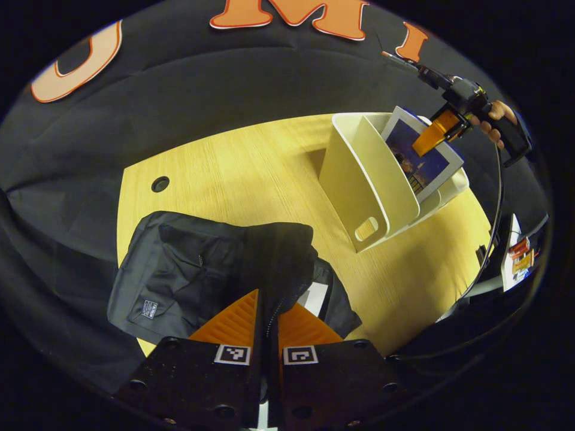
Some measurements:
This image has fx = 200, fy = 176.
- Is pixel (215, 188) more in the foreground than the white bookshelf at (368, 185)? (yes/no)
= no
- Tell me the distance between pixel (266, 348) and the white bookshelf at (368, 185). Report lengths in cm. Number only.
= 27.9
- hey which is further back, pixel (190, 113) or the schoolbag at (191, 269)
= pixel (190, 113)
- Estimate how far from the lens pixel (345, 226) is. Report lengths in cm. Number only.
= 40.2
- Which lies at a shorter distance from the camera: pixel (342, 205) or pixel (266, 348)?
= pixel (266, 348)
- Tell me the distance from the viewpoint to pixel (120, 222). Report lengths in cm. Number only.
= 36.3
